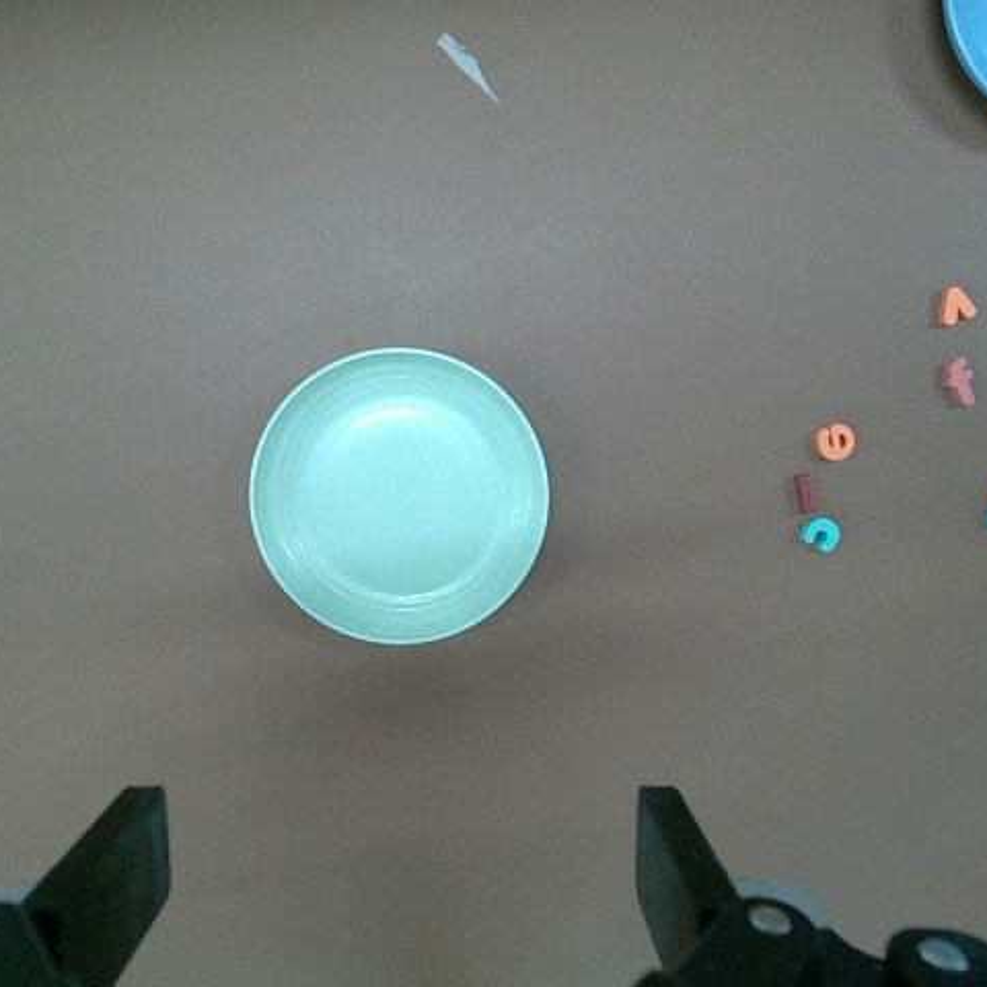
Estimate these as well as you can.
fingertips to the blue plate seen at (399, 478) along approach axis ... 389 mm
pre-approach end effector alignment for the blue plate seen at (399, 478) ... Left by 28 mm, up by 45 mm
